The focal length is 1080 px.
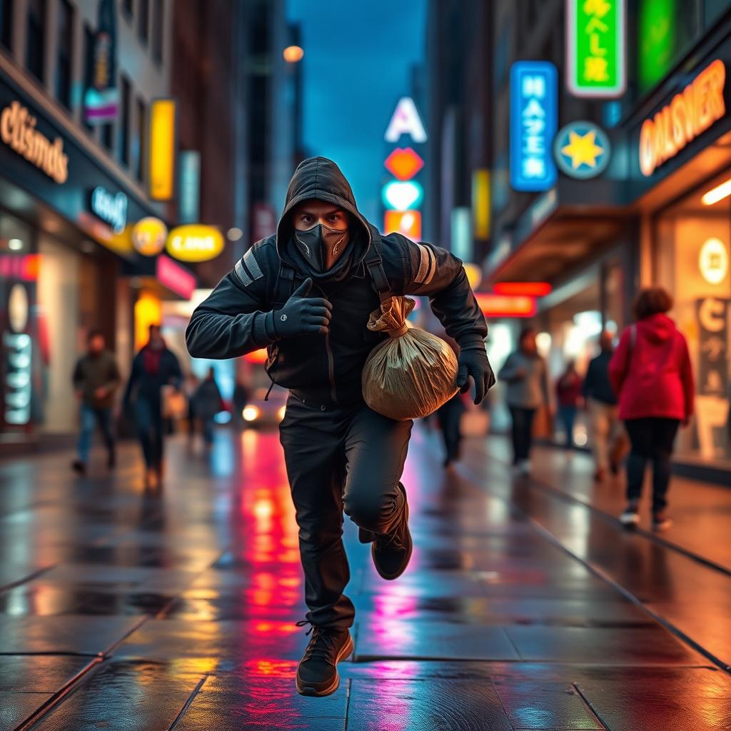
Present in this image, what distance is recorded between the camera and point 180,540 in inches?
316

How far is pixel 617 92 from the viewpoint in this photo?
50.8 feet

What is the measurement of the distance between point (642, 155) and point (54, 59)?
10.0m

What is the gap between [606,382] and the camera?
12695mm

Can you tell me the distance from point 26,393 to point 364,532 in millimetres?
14868

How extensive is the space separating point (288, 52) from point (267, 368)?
41555 mm

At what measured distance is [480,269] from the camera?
122 ft

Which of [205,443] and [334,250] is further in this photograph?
[205,443]

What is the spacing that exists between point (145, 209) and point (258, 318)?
22.7 m

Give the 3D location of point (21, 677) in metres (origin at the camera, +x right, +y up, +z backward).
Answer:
(-1.33, -1.20, -4.18)

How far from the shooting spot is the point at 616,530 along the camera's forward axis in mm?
8859

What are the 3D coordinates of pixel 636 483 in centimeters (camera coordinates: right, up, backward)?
(225, -98, -898)

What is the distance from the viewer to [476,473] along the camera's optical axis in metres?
15.0

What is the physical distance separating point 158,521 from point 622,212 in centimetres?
981

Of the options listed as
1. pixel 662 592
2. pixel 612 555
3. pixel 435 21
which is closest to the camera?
pixel 662 592

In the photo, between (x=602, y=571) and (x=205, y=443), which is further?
(x=205, y=443)

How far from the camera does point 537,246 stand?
20500 millimetres

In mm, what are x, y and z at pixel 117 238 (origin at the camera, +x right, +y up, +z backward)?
(-5187, 2650, -22641)

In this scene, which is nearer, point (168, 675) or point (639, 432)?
point (168, 675)

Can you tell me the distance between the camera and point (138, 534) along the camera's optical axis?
8.34 meters

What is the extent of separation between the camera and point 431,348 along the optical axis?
3.91 metres

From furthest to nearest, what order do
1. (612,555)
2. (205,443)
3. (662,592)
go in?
(205,443), (612,555), (662,592)

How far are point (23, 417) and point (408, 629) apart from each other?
14012mm
